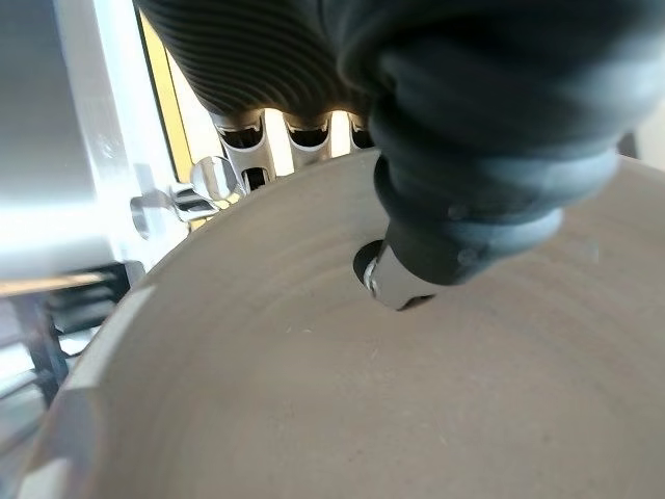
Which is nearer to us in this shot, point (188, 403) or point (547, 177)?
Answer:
point (547, 177)
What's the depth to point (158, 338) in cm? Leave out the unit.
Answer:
12.0
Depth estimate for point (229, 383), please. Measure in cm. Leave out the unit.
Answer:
13.6
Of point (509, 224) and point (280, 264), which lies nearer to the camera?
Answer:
point (509, 224)
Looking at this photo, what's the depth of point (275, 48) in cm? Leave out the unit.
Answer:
7.3
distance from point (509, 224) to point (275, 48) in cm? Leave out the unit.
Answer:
6.3
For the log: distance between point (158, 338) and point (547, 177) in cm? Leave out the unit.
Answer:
12.7
